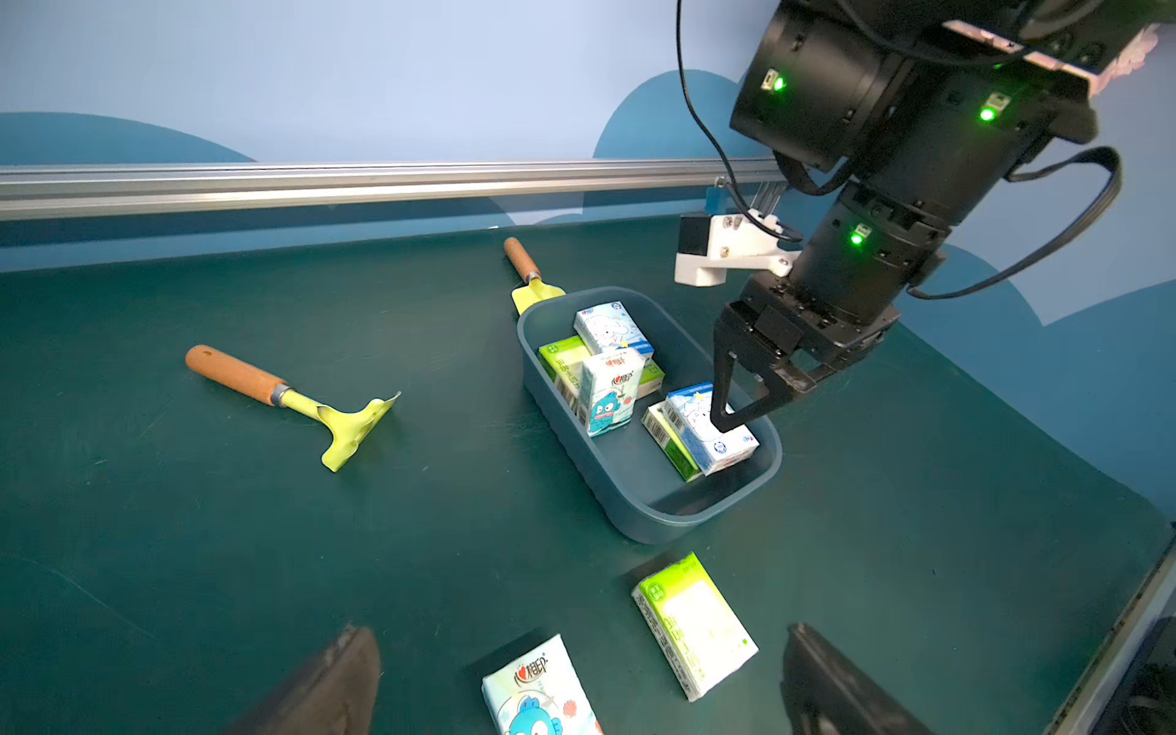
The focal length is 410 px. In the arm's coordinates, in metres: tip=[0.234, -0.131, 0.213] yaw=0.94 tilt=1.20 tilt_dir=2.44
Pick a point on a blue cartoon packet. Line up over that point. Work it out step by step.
Blue cartoon packet: pixel (533, 693)
Spot straight below the gripper: (522, 718)
Gap right in the image ≈ 0.004 m
Gap up in the image ≈ 0.012 m
Image right, in the arm's axes = (cos(yaw), sin(yaw)) = (cos(0.94), sin(0.94)) = (0.590, 0.808)
Image up, in the arm's axes = (-sin(yaw), cos(yaw)) = (-0.808, 0.590)
Move = gap right * image right + gap up * image up = 0.004 * (0.590, 0.808) + 0.012 * (-0.808, 0.590) = (-0.007, 0.010) m
New position = tip + move = (0.234, -0.131) + (-0.007, 0.010) = (0.227, -0.121) m
Distance to move = sqrt((-0.007)^2 + 0.010^2) = 0.012 m
Lined up to begin with (within 0.02 m)? 0.012 < 0.02, so yes
